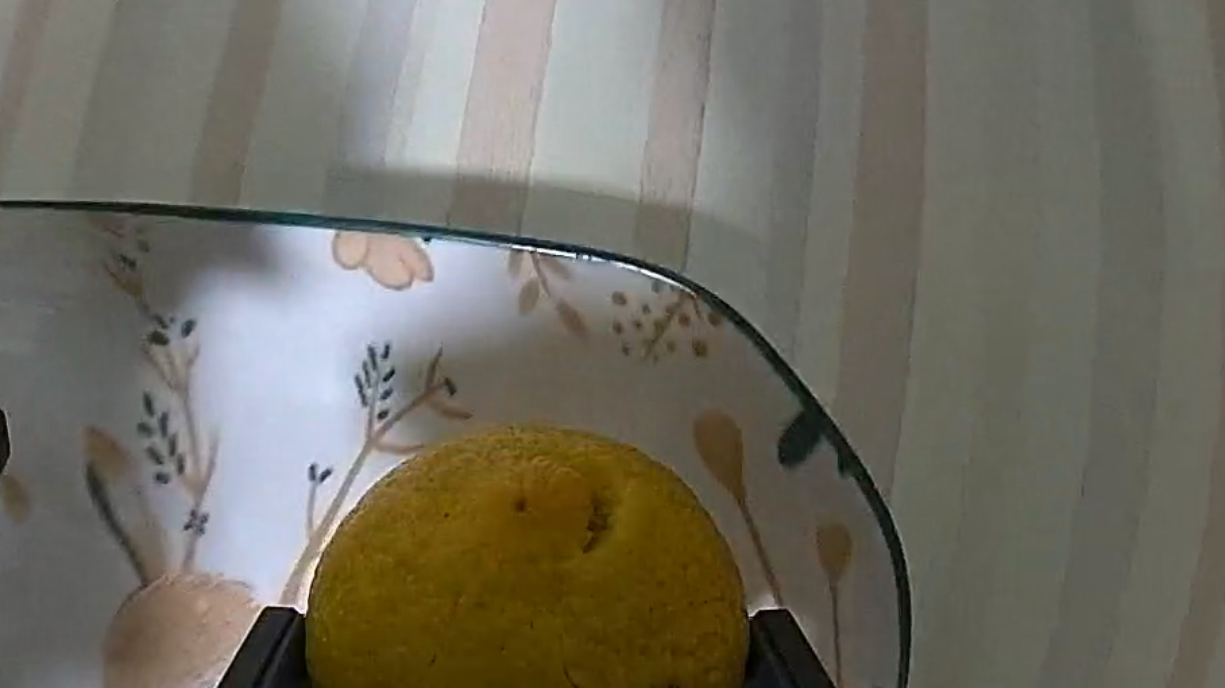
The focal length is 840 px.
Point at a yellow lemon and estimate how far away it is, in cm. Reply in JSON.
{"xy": [525, 646], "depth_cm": 8.7}
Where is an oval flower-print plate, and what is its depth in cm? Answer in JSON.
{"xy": [203, 385], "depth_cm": 16.7}
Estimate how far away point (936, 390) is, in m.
0.152
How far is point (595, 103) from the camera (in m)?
0.163
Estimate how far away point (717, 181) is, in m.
0.159
